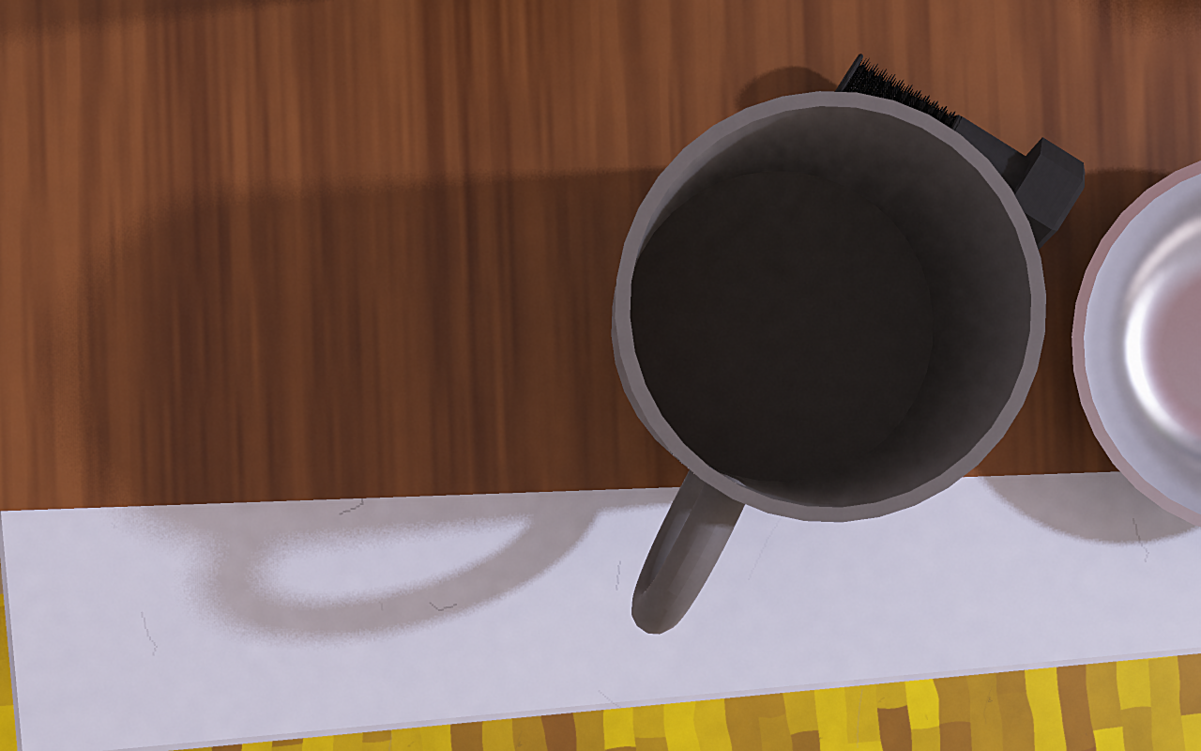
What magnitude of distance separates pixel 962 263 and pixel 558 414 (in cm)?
11.2

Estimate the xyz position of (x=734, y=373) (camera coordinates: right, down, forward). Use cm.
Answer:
(3.5, -0.1, 43.2)

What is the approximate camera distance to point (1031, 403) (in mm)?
436

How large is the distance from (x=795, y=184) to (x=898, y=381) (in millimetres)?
58

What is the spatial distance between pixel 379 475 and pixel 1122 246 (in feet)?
0.65

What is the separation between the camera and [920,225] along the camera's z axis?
40.9 centimetres

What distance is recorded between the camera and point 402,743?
120.9 centimetres

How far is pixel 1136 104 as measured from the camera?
0.44 meters

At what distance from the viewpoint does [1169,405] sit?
0.43 m

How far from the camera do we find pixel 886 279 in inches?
17.02

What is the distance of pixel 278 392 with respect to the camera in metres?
0.44

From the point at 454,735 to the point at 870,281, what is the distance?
0.85 metres

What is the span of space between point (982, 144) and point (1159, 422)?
0.284 ft

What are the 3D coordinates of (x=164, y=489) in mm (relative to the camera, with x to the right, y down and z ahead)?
(-114, 30, 436)

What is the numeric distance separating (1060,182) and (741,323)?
0.09 m

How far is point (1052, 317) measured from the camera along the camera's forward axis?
1.431 ft

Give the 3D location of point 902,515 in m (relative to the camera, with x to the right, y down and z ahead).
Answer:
(0.079, 0.037, 0.436)

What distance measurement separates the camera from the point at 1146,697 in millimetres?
1209
